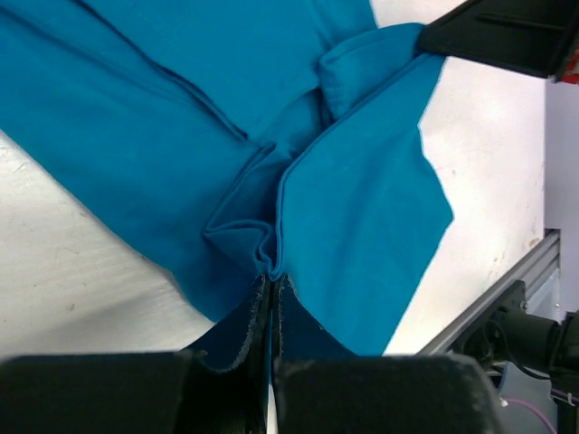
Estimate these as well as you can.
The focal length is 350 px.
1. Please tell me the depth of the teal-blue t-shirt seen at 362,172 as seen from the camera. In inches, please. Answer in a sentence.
Looking through the camera, the teal-blue t-shirt seen at 362,172 is about 9 in away.
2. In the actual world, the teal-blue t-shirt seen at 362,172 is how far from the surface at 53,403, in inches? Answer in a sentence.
From the teal-blue t-shirt seen at 362,172 to the surface at 53,403 it is 9 in.
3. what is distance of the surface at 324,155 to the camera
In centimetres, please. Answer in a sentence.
The surface at 324,155 is at a depth of 21 cm.
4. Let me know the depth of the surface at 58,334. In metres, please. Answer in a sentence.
From the viewpoint of this photo, the surface at 58,334 is 0.15 m away.
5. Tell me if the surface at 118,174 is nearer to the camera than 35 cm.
yep
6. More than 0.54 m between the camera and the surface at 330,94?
nope
